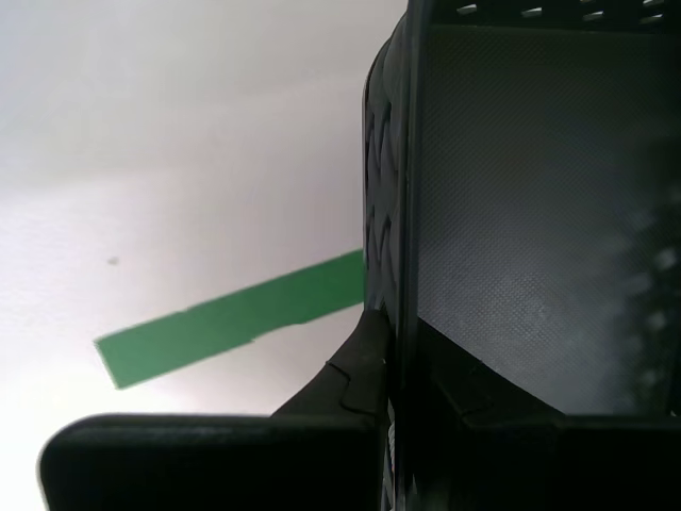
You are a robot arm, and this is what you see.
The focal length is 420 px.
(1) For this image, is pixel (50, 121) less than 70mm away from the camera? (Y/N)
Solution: N
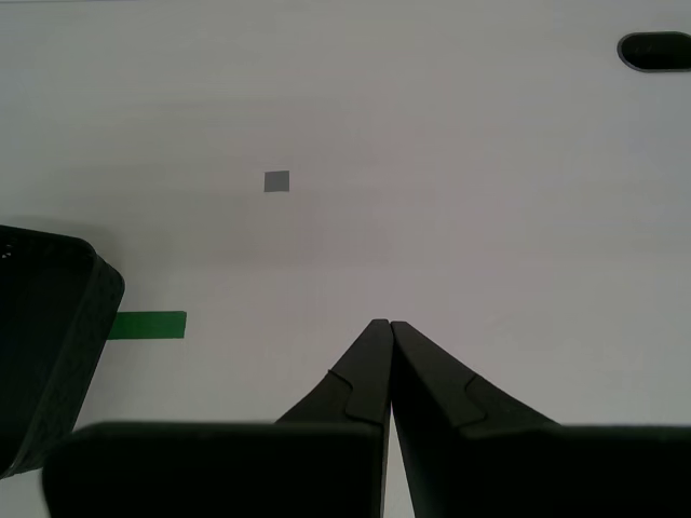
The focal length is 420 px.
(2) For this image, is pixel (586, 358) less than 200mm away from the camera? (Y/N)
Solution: N
